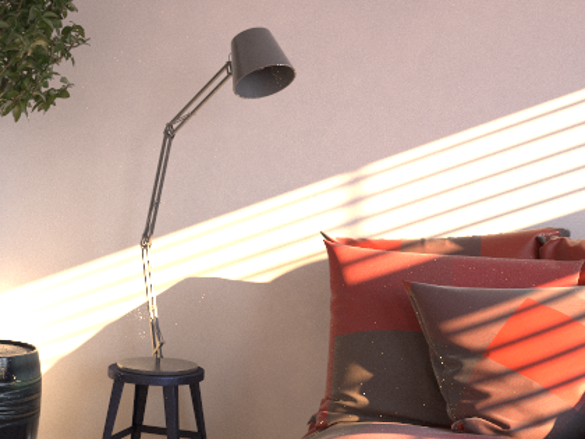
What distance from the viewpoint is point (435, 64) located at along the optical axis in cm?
420

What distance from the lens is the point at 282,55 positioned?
370cm

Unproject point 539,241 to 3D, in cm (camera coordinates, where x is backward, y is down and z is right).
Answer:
(-396, 7, 76)

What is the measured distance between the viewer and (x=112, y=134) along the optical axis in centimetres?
454

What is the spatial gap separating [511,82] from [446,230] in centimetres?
52

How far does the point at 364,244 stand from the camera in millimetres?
4048

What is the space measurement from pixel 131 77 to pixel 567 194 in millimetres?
1577

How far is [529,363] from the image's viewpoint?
331cm

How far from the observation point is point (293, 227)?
14.3 feet

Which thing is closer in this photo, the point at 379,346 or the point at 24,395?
the point at 379,346

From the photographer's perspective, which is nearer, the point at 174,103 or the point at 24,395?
the point at 24,395

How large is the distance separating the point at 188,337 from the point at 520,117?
1.39 metres

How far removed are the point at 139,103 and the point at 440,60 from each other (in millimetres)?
1089

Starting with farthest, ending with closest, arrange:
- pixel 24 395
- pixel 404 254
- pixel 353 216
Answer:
pixel 353 216, pixel 24 395, pixel 404 254

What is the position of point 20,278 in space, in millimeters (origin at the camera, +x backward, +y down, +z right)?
(-4668, 225, -1046)

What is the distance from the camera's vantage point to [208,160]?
14.5 feet

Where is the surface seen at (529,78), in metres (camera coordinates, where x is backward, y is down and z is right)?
(-4.12, -0.45, 0.75)

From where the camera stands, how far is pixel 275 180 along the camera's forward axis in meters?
4.37

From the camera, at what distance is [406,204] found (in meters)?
4.25

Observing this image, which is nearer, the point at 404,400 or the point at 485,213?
the point at 404,400

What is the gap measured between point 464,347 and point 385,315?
11.8 inches

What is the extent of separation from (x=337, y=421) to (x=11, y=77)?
161cm

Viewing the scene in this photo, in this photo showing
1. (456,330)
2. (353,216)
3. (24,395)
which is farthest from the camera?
(353,216)
